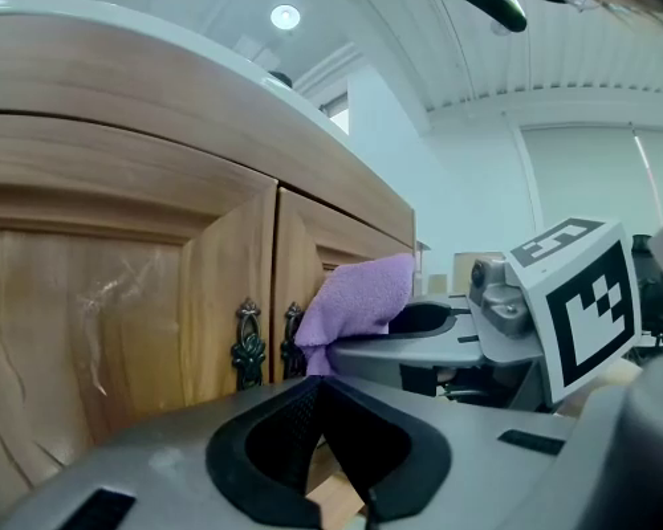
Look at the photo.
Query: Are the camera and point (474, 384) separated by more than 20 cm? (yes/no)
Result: no
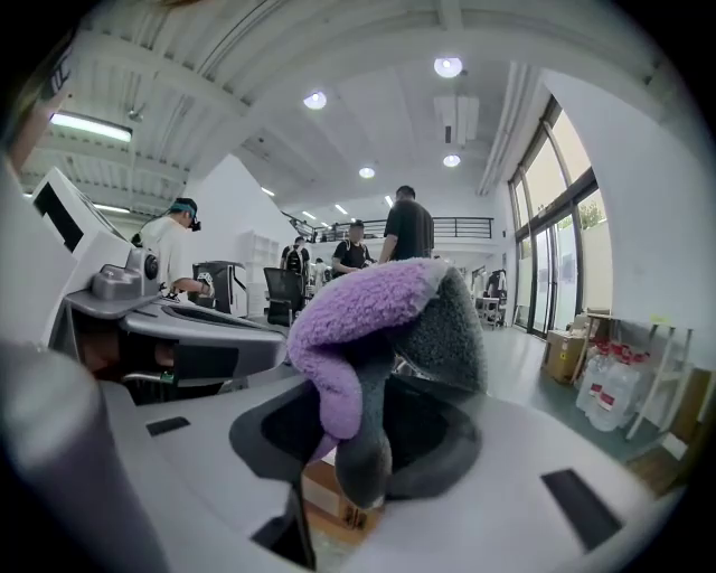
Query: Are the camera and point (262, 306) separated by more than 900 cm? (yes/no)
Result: no
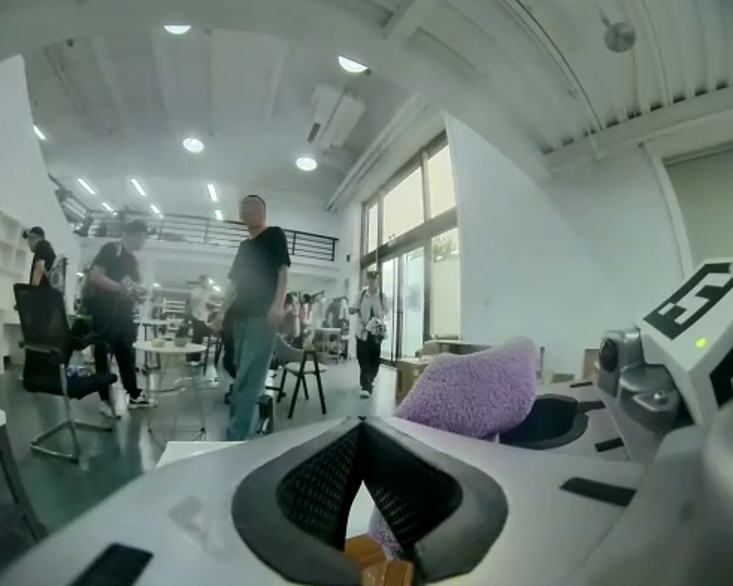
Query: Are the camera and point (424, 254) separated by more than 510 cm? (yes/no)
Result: no
